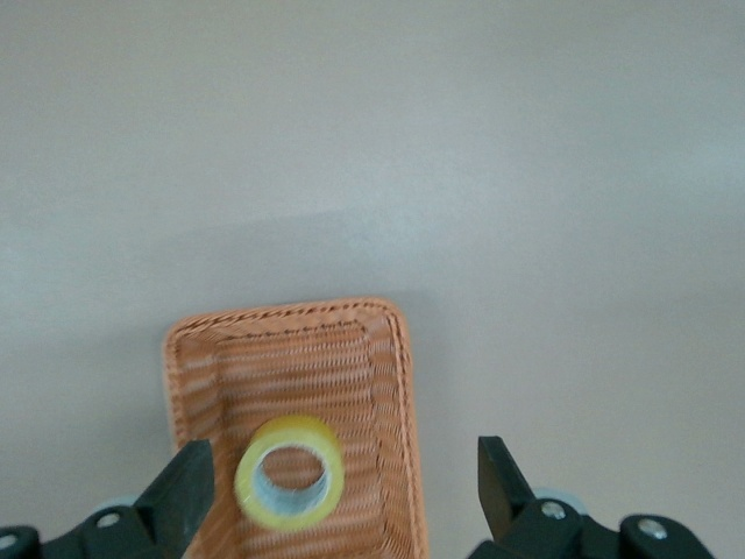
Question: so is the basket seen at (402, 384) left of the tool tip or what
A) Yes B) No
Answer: B

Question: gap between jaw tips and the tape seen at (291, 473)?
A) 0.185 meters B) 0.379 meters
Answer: B

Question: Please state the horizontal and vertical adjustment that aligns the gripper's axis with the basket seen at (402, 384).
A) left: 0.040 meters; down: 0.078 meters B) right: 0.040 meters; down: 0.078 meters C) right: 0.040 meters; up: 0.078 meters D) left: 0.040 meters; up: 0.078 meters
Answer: B

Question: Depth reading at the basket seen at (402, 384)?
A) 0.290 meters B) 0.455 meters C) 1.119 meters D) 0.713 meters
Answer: B

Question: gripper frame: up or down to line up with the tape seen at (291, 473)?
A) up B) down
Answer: B

